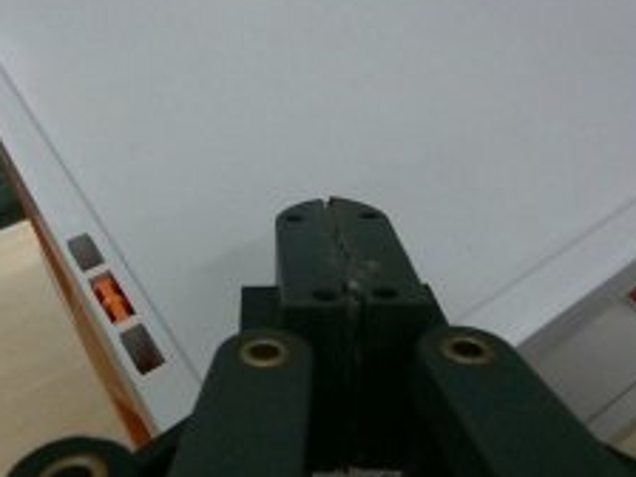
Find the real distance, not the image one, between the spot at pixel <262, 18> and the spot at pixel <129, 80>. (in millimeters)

~49 millimeters

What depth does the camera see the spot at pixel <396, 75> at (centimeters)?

~16.3 centimeters

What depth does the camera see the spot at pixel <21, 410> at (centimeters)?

~28.1 centimeters

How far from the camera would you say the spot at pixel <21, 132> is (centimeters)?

~14.3 centimeters

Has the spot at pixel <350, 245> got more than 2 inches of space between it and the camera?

yep

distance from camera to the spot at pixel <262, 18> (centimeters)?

~18.6 centimeters

